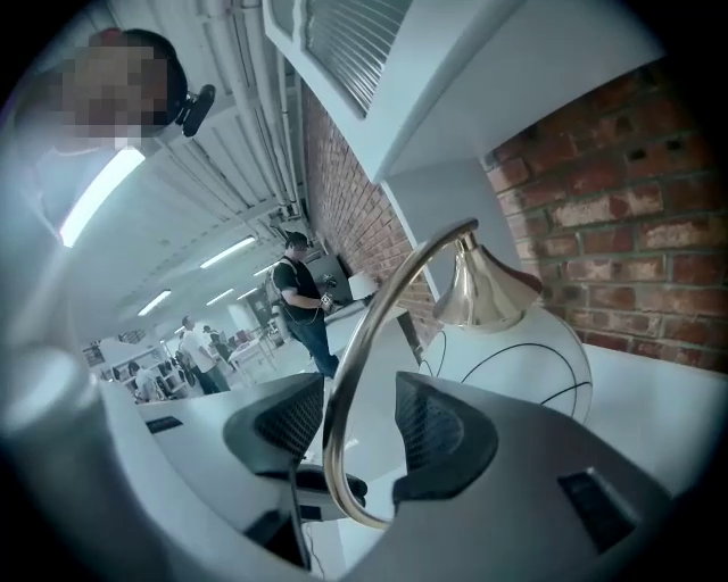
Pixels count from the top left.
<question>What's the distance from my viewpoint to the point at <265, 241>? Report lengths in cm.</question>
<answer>Around 340 centimeters.</answer>
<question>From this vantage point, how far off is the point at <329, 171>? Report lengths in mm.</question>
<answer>The point at <329, 171> sits about 1223 millimeters away.</answer>
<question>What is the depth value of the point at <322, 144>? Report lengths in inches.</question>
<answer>It's 42 inches away.</answer>
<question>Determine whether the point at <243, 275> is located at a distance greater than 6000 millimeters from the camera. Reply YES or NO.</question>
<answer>NO</answer>
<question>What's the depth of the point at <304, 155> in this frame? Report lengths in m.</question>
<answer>Approximately 1.62 meters.</answer>
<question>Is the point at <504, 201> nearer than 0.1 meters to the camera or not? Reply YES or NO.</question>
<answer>NO</answer>
